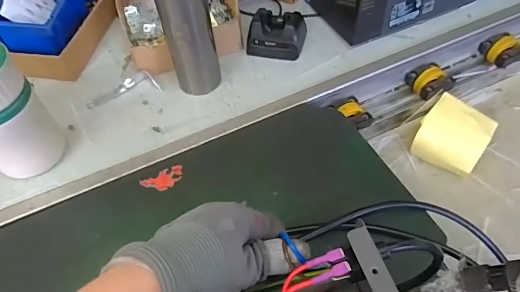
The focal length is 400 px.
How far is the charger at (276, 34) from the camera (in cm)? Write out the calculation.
Edge pixels: (247, 34), (306, 34)
Actual span ≈ 9.2 cm
Apparent span = 306 - 247 = 59 px
Depth = focal length · actual span / apparent span = 400 · 9.2 / 59 = 62.4 cm
